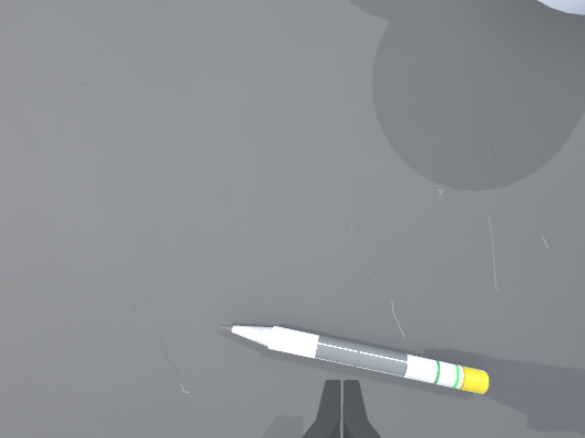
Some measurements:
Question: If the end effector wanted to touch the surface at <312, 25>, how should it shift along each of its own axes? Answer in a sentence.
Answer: The fingertips need to go 1.3 cm to the left, 15.1 cm up and 5.1 cm forward.

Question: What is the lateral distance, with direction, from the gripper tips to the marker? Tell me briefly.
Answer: 1.1 cm to the right.

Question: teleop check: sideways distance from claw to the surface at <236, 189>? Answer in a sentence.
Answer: It comes to 5.1 cm to the left.

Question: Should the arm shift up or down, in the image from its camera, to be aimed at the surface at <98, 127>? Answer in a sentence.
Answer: Move up in the image.

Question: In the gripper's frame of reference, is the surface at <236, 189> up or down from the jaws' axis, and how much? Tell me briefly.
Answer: Roughly 7.7 cm up.

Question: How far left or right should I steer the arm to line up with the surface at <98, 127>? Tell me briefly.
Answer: For the surface at <98, 127>: 11.5 cm to the left.

